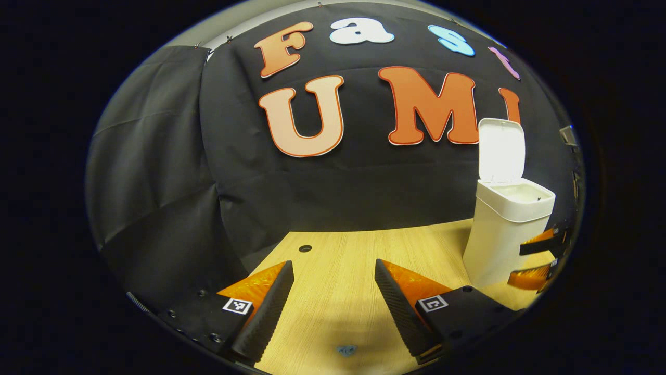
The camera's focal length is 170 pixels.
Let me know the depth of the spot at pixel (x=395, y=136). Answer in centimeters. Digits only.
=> 52.5
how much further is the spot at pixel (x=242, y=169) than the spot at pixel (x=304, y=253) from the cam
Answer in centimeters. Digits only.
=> 15.0
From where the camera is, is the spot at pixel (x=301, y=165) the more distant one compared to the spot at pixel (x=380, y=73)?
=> Yes
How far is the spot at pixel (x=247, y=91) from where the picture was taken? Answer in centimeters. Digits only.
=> 65.1
